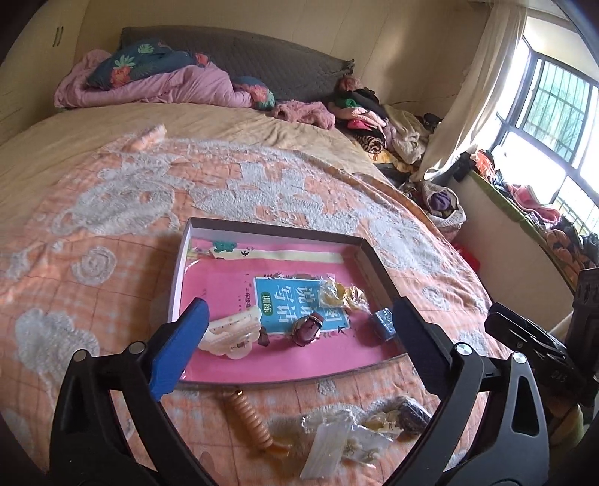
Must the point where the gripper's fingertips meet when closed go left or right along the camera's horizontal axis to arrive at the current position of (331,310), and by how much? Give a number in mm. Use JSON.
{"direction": "right", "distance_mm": 46}

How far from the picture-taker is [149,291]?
0.23 meters

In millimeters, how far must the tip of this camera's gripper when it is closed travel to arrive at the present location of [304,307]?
170

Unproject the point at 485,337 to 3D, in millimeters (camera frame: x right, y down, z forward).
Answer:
(414, 221, 348)

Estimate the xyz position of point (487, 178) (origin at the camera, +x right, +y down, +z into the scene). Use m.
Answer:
(1.589, -0.502, 1.403)

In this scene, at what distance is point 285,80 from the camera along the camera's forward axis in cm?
158.2

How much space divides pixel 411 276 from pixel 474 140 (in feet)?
5.69

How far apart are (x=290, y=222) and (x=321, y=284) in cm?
16.2

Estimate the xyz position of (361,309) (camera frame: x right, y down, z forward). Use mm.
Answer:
(91, 103, 314)

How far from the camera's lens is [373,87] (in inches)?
74.19

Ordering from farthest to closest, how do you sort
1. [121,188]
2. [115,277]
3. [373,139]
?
[373,139], [121,188], [115,277]

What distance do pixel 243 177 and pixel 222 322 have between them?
39.0 centimetres

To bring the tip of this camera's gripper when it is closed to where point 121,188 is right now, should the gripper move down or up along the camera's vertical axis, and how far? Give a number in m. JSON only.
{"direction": "up", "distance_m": 0.131}

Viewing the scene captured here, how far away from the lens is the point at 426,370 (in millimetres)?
68

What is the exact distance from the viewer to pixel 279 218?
43.5cm

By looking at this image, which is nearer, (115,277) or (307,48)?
(115,277)

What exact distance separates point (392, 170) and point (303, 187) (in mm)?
1315

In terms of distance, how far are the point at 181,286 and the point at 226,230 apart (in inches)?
4.45

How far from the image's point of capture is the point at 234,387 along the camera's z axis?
6.56 inches

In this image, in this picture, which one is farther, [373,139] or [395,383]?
[373,139]

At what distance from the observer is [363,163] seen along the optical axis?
38.53 inches

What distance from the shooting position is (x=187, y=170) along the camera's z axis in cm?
46.7

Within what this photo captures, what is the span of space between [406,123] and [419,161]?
0.33 m

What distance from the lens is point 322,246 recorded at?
1.293 ft

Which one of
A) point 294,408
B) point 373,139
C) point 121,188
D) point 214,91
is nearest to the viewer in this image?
point 294,408

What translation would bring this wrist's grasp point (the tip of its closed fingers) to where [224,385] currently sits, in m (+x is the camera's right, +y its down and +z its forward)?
(-0.063, 0.090, 0.029)

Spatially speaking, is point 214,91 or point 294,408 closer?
point 294,408
